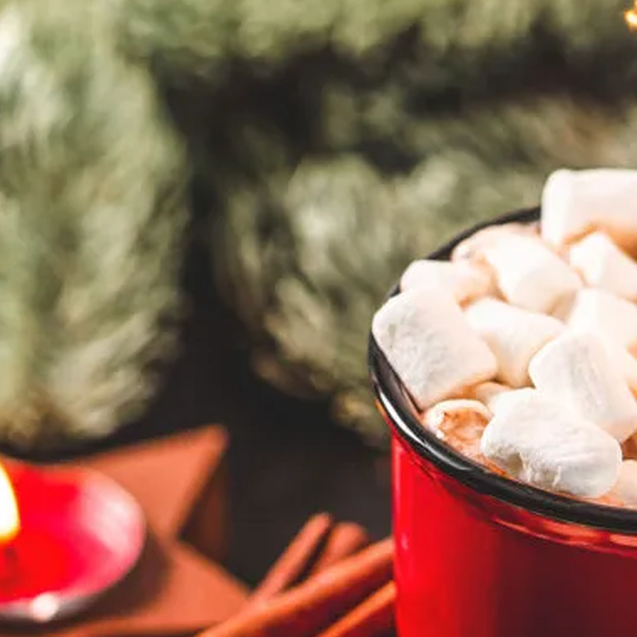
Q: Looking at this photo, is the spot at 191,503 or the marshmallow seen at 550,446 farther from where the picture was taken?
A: The spot at 191,503
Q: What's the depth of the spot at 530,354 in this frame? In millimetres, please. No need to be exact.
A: 390mm
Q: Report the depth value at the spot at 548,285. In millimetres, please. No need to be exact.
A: 402mm
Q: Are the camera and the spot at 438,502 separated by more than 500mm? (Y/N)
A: N
